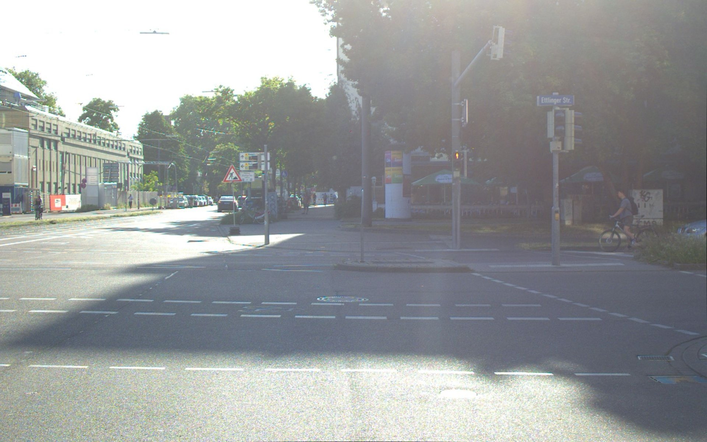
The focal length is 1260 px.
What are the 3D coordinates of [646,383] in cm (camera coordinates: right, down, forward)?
(261, 146, 1114)

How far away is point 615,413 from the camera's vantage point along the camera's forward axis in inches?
372

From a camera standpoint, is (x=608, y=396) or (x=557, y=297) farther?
(x=557, y=297)

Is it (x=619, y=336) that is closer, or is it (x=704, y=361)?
(x=704, y=361)

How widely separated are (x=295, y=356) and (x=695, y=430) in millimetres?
4713

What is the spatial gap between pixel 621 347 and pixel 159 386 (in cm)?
560

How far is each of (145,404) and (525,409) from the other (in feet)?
9.52

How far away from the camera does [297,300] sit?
1869cm

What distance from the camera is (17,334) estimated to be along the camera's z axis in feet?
46.0

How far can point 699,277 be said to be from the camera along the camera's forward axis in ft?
75.2

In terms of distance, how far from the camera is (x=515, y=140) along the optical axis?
47.4 m

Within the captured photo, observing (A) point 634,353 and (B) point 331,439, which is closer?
(B) point 331,439

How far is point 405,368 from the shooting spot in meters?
11.8

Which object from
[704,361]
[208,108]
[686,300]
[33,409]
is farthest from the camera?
[208,108]

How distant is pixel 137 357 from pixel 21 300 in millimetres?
6289

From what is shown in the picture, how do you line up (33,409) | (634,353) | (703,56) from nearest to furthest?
(33,409) < (634,353) < (703,56)

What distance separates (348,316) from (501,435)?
8.11m

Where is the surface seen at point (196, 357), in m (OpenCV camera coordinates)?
(-1.52, 1.37, 12.36)

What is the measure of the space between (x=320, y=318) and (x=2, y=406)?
7305 mm

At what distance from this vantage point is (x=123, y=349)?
12857 millimetres

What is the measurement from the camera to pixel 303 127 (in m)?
75.9

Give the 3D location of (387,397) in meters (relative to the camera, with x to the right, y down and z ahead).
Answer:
(0.29, 1.44, 10.10)

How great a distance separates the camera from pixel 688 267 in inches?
953
